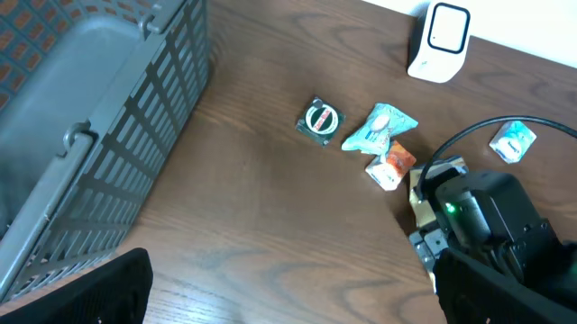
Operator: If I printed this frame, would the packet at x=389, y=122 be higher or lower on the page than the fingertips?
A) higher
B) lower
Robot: A
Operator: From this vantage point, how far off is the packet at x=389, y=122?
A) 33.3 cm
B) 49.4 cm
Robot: B
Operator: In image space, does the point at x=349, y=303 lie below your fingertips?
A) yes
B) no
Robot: A
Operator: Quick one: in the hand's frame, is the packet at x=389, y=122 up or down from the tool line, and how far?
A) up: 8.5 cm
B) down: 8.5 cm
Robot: B
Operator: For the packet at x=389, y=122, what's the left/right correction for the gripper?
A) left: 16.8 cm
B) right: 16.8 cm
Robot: B
